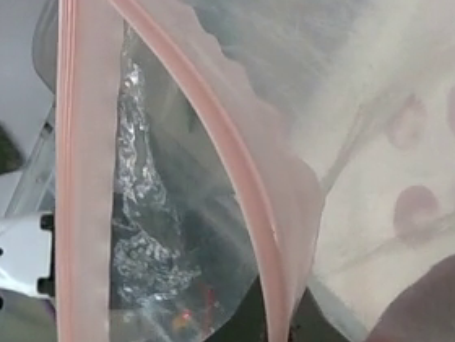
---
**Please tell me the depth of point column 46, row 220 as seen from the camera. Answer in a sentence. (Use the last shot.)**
It's 18.8 in away.

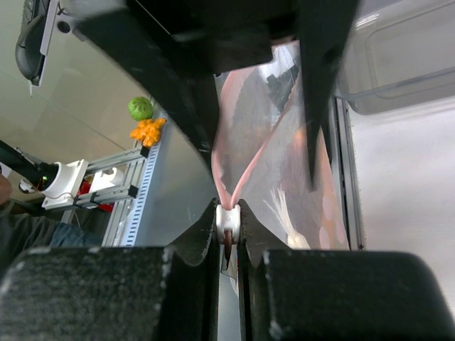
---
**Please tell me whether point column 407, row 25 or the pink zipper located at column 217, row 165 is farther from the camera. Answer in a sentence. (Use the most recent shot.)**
Point column 407, row 25 lies farther out.

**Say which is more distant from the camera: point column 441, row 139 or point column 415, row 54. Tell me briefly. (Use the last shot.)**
Farther: point column 415, row 54

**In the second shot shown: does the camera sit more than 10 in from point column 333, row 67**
no

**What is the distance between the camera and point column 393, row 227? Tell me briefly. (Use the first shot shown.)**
14.5 in, roughly.

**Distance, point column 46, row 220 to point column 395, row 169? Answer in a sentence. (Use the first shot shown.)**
It comes to 10.2 in.

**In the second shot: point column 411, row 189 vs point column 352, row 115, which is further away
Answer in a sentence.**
Point column 352, row 115 is more distant.

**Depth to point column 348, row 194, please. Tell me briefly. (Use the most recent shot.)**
17.6 in from the camera.

